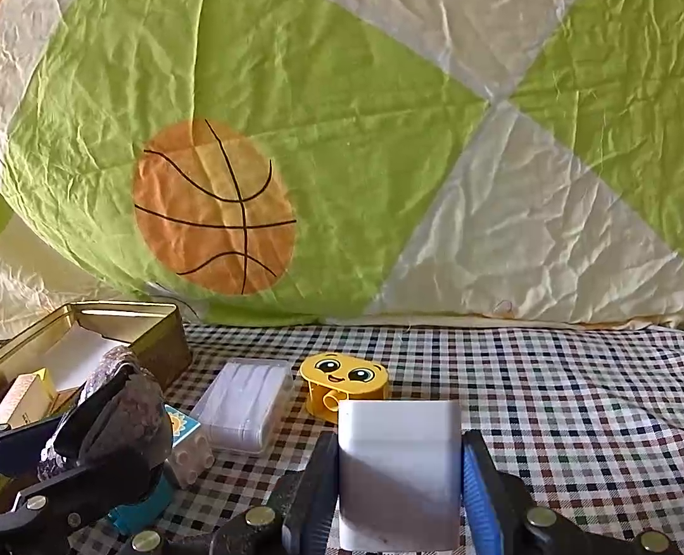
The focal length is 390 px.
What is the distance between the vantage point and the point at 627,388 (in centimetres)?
23.3

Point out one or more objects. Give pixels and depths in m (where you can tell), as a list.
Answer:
- yellow smiley block (346,390)
- clear plastic case (247,406)
- white plug charger (398,469): 0.098 m

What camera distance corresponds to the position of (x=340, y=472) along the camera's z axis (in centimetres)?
10.1

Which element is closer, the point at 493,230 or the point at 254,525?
the point at 254,525

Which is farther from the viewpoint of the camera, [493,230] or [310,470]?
[493,230]

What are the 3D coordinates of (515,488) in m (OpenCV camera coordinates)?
(0.041, 0.050, 0.076)

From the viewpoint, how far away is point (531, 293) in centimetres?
32.0

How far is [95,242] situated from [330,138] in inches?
9.91

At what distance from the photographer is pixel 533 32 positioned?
0.807 ft

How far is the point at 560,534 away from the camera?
2.22 inches

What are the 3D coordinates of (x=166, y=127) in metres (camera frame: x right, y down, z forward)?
(-0.153, -0.133, 0.294)

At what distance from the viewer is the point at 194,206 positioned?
0.32 metres

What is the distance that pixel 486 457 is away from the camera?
91mm

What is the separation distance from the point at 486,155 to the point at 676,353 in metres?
0.25

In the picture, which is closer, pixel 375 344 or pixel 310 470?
pixel 310 470

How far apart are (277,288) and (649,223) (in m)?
0.35

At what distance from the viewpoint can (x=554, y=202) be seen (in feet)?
0.95

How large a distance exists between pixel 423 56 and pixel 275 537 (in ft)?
1.02
